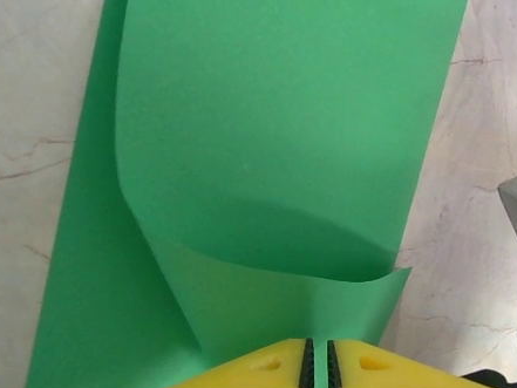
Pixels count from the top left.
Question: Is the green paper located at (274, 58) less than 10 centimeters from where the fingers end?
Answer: Yep.

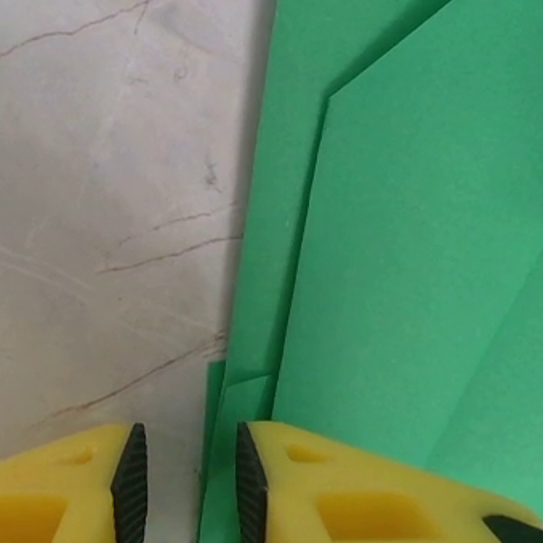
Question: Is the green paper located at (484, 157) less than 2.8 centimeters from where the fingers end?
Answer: Nope.

